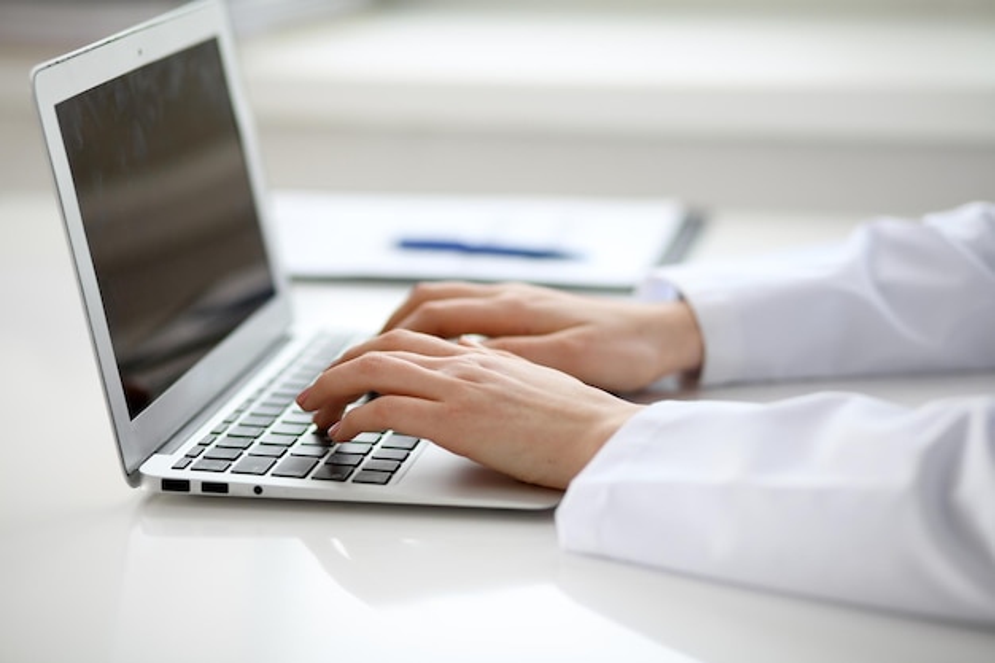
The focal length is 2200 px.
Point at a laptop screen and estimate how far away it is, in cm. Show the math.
Location: (167, 215)
Endpoints: (154, 62), (177, 377)
Size in the image = sqrt((177 - 154)^2 + (377 - 62)^2) = 316 px
Actual size: about 15.3 cm
Distance from the camera = focal length * actual size / size in the image = 2200 * 15.3 / 316 = 106.5 cm
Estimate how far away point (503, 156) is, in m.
1.76
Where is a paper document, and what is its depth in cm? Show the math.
Location: (479, 239)
Endpoints: (278, 232), (689, 239)
Size in the image = sqrt((689 - 278)^2 + (239 - 232)^2) = 411 px
Actual size: about 26.3 cm
Distance from the camera = focal length * actual size / size in the image = 2200 * 26.3 / 411 = 140.8 cm
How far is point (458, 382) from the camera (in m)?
0.98
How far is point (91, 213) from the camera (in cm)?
98.8
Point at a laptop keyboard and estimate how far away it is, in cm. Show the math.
Location: (294, 434)
Endpoints: (193, 447), (422, 441)
Size in the image = sqrt((422 - 193)^2 + (447 - 441)^2) = 229 px
Actual size: about 10.5 cm
Distance from the camera = focal length * actual size / size in the image = 2200 * 10.5 / 229 = 100.9 cm
